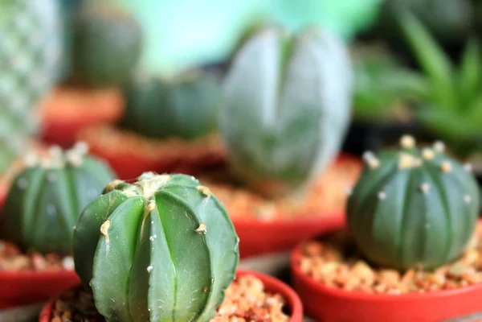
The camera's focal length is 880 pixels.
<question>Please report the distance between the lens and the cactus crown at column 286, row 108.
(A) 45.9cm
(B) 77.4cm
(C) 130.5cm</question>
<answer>A</answer>
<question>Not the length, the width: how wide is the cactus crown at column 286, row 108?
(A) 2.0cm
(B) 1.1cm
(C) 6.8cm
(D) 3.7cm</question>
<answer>C</answer>
